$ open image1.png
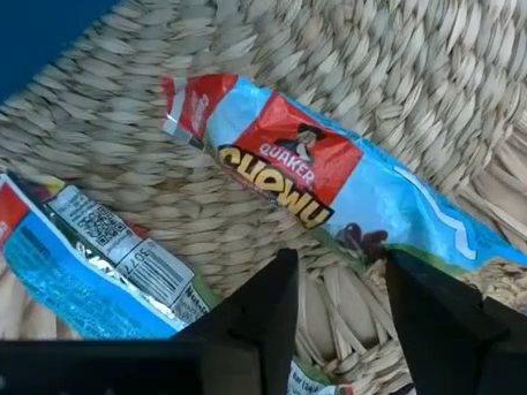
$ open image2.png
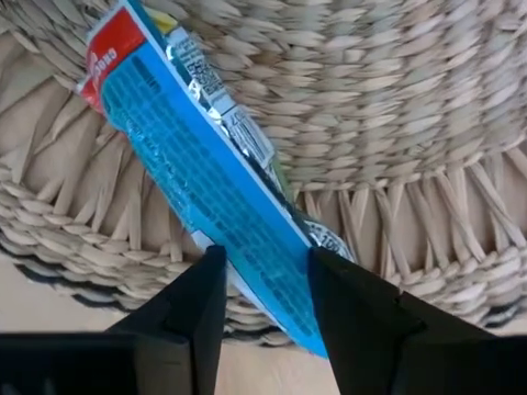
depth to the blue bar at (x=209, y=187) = 3.9 inches
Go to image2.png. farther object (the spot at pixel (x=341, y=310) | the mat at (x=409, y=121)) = The mat at (x=409, y=121)
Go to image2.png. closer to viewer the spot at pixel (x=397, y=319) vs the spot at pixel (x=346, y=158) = The spot at pixel (x=397, y=319)
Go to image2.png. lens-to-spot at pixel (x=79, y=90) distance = 4.2 inches
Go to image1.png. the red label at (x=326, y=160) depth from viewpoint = 3.9 inches
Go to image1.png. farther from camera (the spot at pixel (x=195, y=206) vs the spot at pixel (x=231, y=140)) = The spot at pixel (x=195, y=206)
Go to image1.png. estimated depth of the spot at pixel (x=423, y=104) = 4.6 inches
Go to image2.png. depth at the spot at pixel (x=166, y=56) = 3.6 inches
